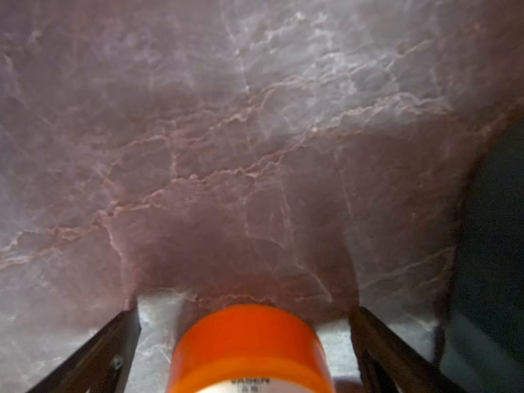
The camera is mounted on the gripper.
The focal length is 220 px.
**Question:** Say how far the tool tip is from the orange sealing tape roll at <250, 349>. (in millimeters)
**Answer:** approx 19 millimeters

